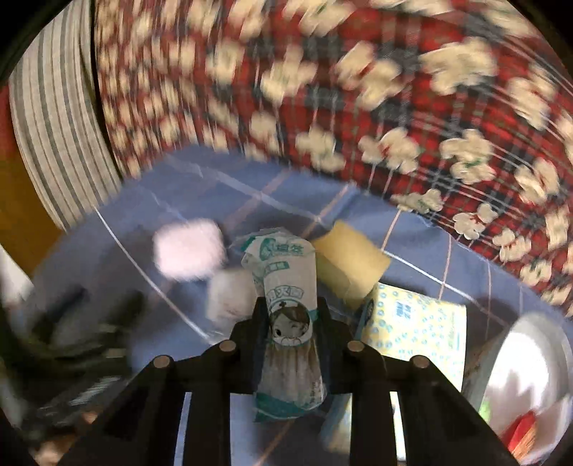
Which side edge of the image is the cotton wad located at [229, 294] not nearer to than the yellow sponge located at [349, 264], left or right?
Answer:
right
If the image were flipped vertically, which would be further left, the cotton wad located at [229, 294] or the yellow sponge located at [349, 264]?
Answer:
the cotton wad
